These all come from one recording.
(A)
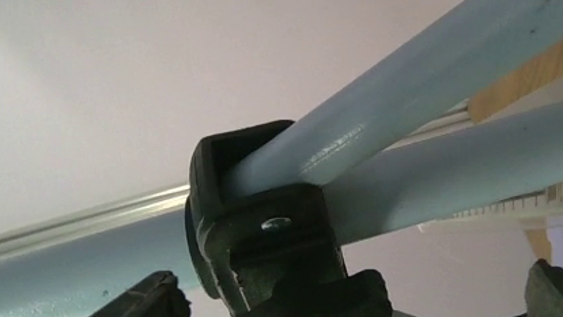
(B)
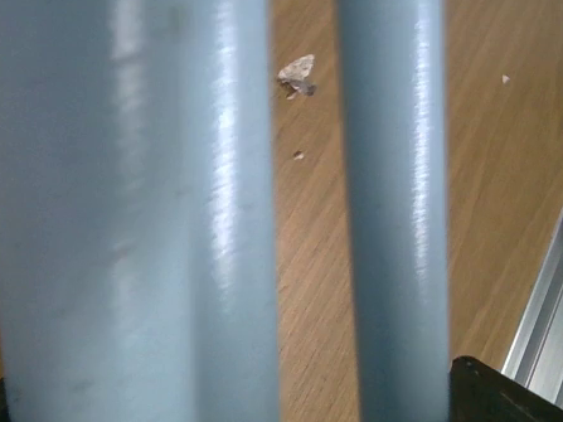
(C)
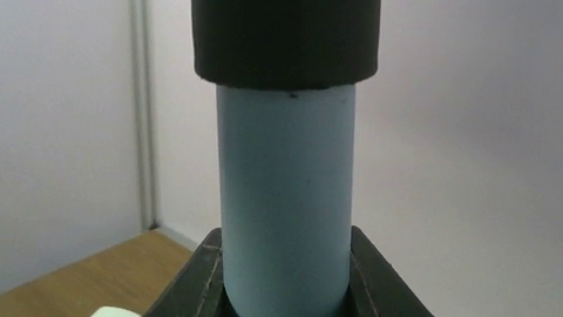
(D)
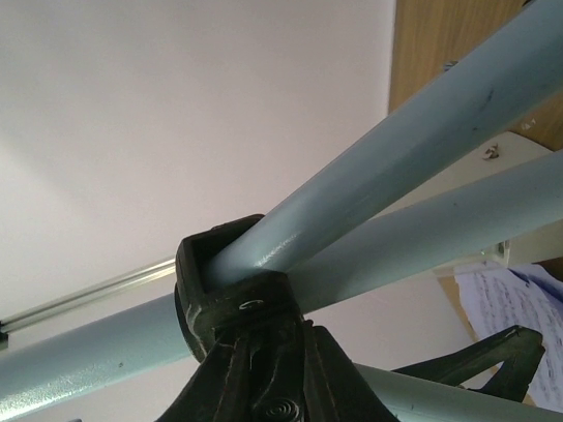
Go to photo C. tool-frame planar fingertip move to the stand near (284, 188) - left 0 mm, up 33 mm
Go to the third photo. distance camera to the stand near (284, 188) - 62 mm
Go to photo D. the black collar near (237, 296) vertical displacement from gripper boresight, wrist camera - up 17 mm
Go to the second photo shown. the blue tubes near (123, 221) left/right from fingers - left 17 mm
